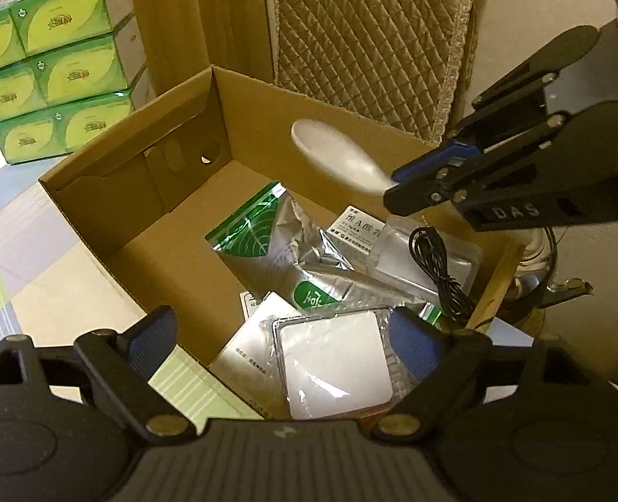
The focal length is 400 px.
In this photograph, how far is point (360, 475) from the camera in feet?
0.173

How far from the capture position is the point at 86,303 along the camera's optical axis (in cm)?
34.9

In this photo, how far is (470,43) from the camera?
0.570 meters

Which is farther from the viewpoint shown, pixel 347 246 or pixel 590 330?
pixel 590 330

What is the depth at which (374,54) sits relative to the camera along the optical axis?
25.96 inches

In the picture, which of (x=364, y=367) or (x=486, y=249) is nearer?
(x=364, y=367)

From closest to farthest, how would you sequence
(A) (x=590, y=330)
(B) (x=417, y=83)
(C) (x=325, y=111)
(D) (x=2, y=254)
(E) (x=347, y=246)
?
(C) (x=325, y=111) → (E) (x=347, y=246) → (D) (x=2, y=254) → (B) (x=417, y=83) → (A) (x=590, y=330)

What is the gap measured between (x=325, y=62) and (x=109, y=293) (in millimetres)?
612

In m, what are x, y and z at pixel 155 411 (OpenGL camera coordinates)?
(-0.028, -0.030, -0.065)

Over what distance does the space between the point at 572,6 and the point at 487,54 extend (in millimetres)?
192

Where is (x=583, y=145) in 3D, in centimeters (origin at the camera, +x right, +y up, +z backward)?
(9.9, 3.5, -11.4)

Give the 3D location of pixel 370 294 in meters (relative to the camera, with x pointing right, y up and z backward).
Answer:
(0.041, -0.029, -0.262)

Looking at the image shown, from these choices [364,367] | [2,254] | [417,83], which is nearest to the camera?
[364,367]

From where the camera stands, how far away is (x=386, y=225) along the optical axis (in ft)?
1.064

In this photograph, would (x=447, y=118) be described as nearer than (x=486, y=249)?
No

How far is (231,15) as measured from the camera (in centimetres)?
73.8

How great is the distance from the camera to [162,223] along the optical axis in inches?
16.03

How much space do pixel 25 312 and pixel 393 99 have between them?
0.671m

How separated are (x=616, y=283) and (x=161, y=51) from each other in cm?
104.6

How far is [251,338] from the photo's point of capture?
0.782ft

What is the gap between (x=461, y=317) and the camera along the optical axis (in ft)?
0.808

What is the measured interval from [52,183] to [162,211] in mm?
138

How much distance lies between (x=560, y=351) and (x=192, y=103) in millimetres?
379
